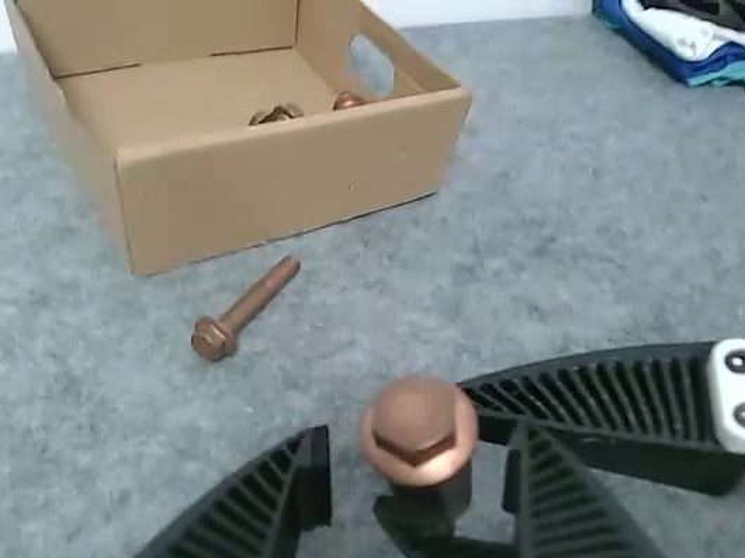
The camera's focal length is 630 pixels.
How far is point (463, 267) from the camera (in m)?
0.334
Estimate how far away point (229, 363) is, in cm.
27.2
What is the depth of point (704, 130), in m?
0.479
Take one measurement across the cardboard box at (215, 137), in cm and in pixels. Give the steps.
Physical size ≈ 20.5 cm
Edges: (58, 137), (457, 137)
Size in the image = 457 - 58 = 399 px
